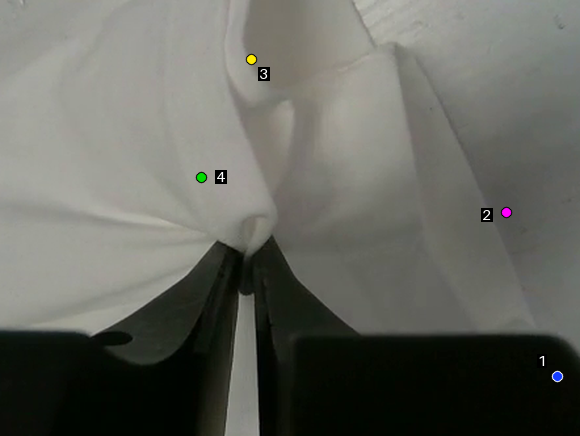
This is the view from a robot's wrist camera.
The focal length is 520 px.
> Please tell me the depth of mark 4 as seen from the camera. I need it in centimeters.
19
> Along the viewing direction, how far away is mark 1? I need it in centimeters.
3
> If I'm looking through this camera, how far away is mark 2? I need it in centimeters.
18
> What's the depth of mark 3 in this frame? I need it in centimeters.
18
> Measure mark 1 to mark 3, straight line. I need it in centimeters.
16
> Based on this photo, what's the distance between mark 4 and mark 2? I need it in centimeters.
11
